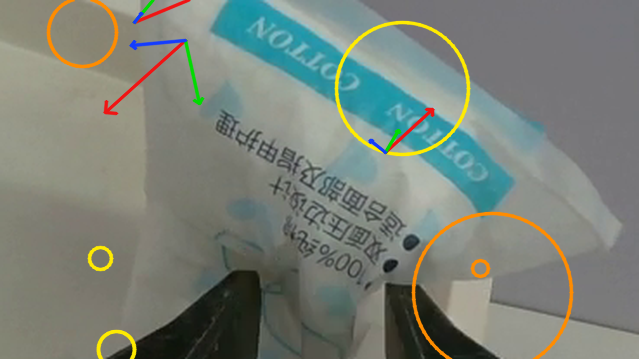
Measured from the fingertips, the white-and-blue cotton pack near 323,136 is 1.6 inches away.
